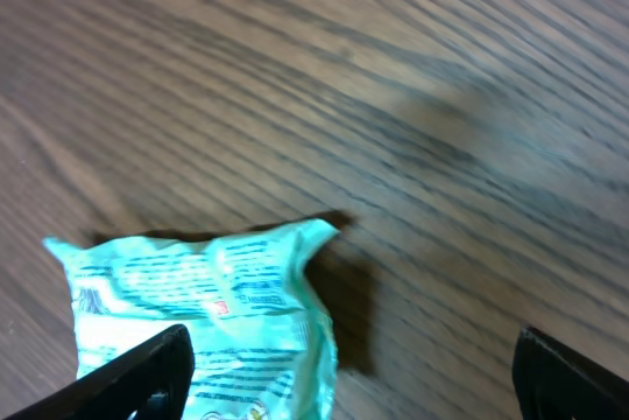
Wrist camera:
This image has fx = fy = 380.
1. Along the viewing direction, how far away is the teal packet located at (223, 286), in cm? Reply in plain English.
Close to 12.9 cm.
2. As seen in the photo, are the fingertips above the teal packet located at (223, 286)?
No.
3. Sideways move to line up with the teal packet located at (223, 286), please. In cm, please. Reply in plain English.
Approximately 4.4 cm left.
